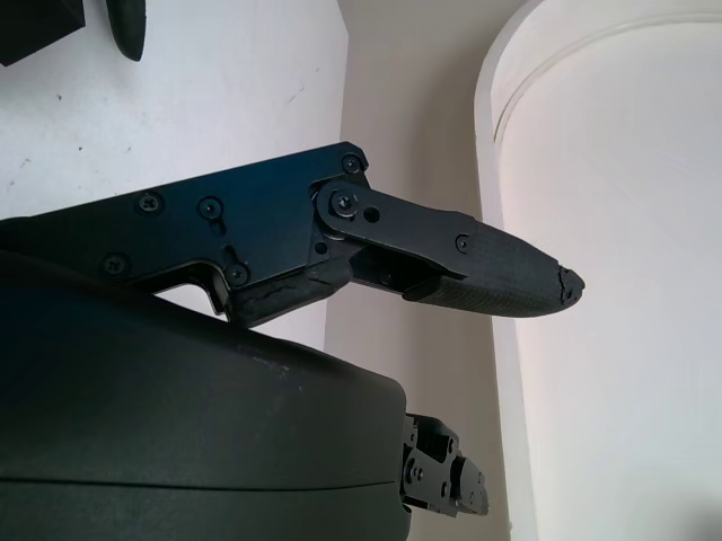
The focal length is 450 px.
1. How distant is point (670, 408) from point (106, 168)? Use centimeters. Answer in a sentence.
From point (106, 168) to point (670, 408) it is 63.8 cm.
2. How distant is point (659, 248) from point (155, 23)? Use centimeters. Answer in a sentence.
From point (155, 23) to point (659, 248) it is 63.3 cm.
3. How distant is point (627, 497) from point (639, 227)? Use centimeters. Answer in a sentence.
From point (639, 227) to point (627, 497) it is 35.0 cm.
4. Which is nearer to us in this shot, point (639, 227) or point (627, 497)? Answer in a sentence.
Of point (639, 227) and point (627, 497), the lower depth value goes to point (627, 497).
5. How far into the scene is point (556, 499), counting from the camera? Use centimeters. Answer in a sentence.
The z-distance from the camera to point (556, 499) is 55.2 cm.
